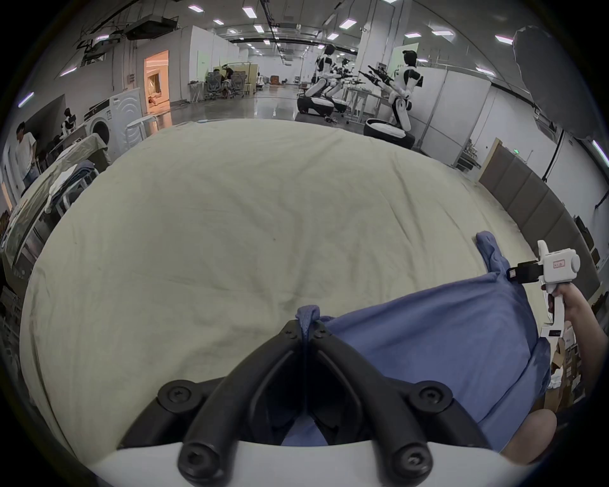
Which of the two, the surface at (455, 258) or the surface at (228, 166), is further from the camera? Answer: The surface at (228, 166)
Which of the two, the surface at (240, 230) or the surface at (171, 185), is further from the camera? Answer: The surface at (171, 185)
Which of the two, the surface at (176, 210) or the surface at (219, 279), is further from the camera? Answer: The surface at (176, 210)
